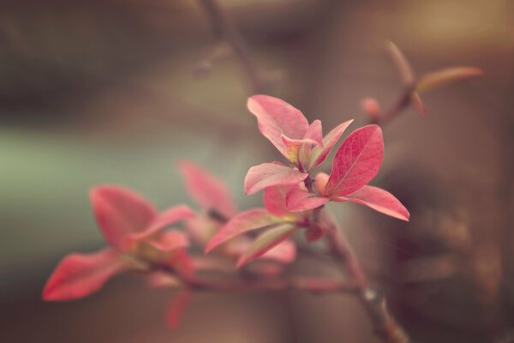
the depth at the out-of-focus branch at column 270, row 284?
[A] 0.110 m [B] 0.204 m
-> B
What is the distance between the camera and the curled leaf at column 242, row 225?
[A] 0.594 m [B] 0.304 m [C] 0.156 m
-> C
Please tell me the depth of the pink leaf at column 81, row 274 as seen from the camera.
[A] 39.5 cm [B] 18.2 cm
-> B
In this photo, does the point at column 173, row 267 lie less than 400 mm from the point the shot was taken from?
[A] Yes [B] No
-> A
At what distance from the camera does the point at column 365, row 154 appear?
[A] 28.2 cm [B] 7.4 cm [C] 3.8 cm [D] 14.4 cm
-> D
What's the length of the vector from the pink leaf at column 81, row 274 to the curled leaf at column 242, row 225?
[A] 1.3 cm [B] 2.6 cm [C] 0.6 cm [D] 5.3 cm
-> D
